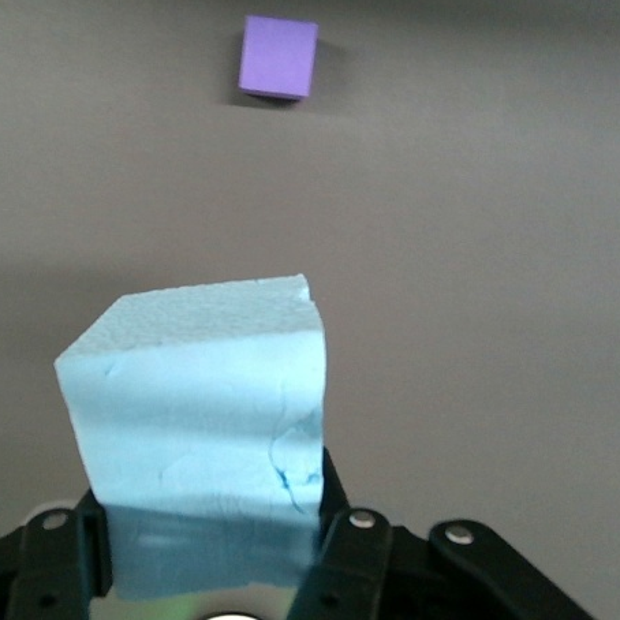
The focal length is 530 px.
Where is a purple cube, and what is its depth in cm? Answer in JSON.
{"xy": [280, 56], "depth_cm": 46.1}
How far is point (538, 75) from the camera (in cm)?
51.8
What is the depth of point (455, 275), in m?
0.574
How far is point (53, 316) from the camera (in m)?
0.593
